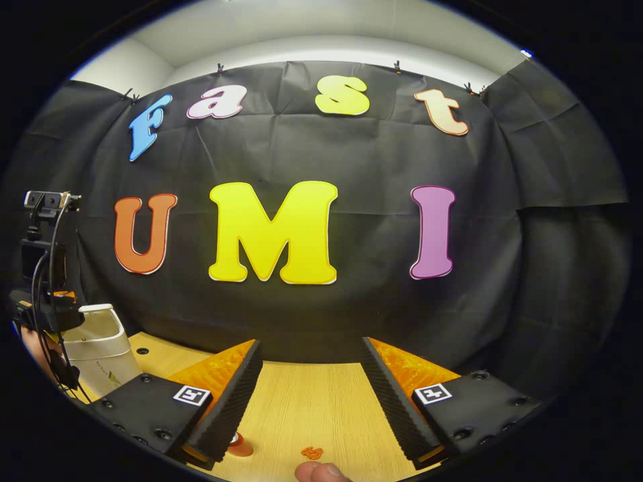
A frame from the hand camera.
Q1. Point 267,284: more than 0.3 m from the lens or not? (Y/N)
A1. Y

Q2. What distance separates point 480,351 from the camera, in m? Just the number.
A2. 0.60

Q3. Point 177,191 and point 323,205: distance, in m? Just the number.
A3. 0.47

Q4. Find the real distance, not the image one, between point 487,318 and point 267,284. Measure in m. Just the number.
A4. 0.82

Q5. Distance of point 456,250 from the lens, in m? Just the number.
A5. 0.59

